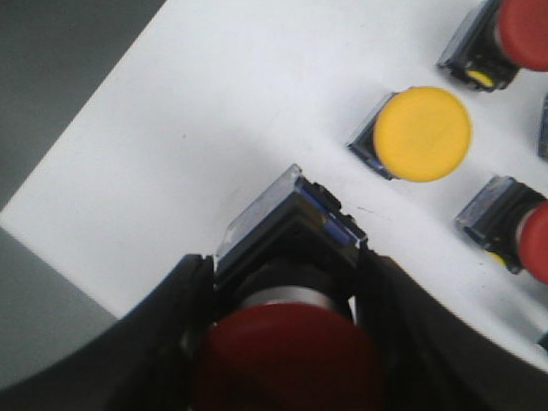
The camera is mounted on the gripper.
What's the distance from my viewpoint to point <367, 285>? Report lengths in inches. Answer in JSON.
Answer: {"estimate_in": 4.9}
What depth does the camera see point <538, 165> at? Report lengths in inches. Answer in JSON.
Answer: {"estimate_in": 10.6}
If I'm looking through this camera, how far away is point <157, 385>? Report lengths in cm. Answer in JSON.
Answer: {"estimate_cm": 8.0}
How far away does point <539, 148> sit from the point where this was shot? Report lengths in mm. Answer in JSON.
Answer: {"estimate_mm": 266}
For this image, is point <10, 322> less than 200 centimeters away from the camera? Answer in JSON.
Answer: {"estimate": true}
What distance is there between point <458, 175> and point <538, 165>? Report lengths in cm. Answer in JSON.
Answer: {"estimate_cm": 4.4}
